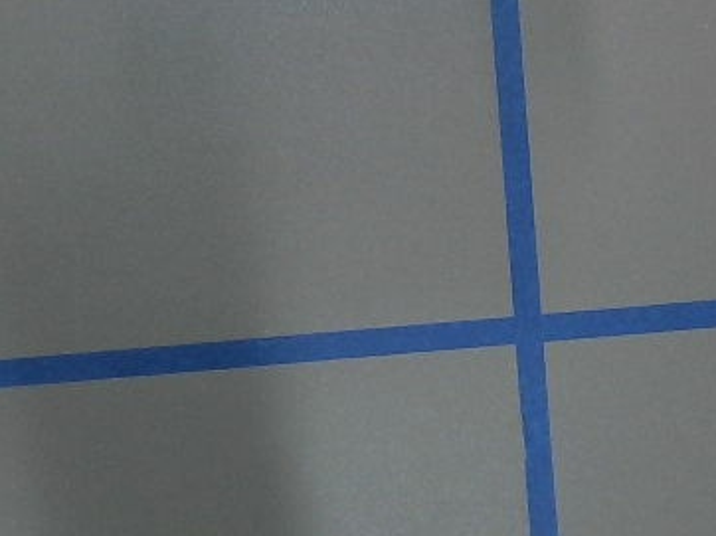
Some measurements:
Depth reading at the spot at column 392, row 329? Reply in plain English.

Depth: 33.5 cm.

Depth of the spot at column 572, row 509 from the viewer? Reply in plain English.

33.9 cm.

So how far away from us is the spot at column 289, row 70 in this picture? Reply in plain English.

32.9 cm from the camera.

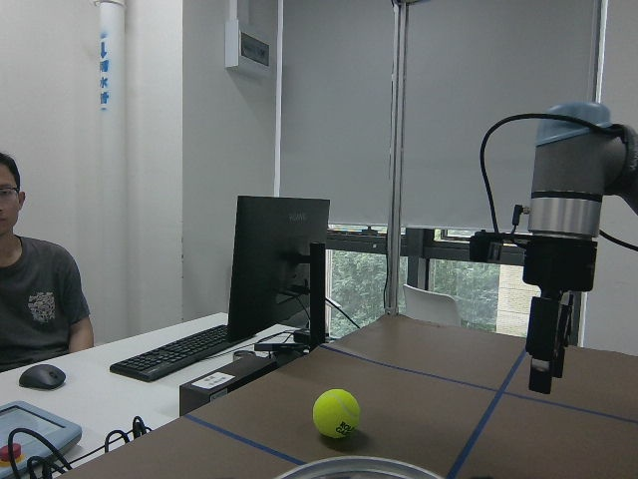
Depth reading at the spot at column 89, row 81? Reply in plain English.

Depth: 245.8 cm.

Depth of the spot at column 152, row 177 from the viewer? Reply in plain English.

241.9 cm.

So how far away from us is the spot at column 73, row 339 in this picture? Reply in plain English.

154.5 cm from the camera.

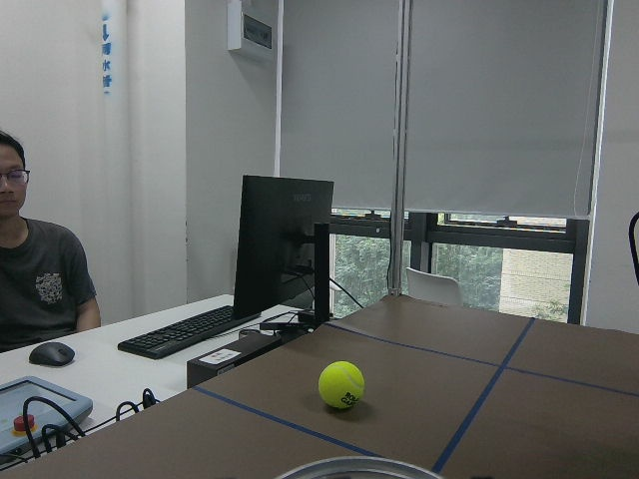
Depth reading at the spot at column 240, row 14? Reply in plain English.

Depth: 249.1 cm.

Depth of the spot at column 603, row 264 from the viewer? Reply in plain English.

214.8 cm.

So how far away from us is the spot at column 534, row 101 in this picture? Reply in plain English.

225.1 cm from the camera.

